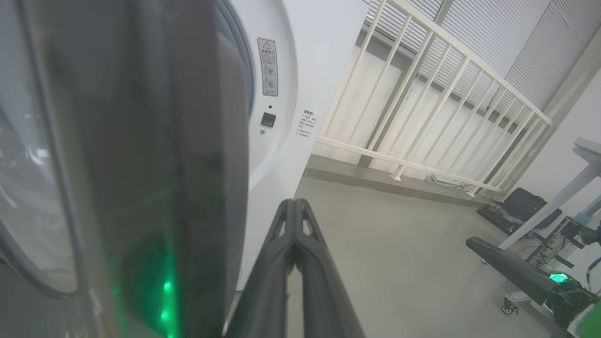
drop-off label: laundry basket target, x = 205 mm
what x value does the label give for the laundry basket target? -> The label gives x = 205 mm.
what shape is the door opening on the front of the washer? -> The door opening is round.
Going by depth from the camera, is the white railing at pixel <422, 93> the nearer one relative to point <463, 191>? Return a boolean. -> true
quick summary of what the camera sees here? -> A tilted view of a room with an open front-loading washing machine on the left, a white railing in front of windows with blinds, a pale floor, and some dark equipment on the right.
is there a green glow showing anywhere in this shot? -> Yes, there is.
